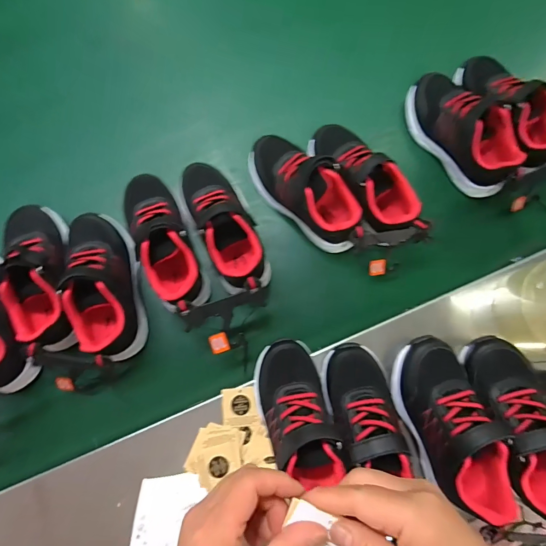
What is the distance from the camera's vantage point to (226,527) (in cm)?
20.5

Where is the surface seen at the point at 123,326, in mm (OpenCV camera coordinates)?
(-174, 63, 407)

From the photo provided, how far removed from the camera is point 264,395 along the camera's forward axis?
15.30 inches

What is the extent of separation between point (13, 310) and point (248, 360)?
284 millimetres

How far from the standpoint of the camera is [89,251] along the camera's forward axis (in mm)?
424

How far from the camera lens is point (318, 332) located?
45.9 cm

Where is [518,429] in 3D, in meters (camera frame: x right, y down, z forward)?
(0.245, 0.156, 0.349)

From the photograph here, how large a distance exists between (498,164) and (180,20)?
565mm

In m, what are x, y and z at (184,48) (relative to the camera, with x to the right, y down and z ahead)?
(-0.155, -0.395, 0.615)

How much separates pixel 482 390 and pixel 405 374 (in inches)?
3.15

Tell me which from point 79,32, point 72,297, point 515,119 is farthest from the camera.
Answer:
point 79,32

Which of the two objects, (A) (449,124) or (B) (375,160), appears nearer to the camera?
(B) (375,160)

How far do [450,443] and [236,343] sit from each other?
245 mm

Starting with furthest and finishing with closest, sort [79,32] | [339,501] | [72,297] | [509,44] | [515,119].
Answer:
1. [509,44]
2. [79,32]
3. [515,119]
4. [72,297]
5. [339,501]

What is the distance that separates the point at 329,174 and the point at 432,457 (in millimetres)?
341

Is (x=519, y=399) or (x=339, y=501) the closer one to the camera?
(x=339, y=501)

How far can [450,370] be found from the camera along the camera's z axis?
393 millimetres

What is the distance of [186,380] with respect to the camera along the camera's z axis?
46.0 cm

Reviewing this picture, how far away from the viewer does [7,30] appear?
554 mm

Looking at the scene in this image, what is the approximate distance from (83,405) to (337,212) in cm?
41.2

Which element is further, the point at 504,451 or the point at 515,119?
the point at 515,119

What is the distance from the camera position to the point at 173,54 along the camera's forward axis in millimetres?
615

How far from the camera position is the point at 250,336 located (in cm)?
46.0
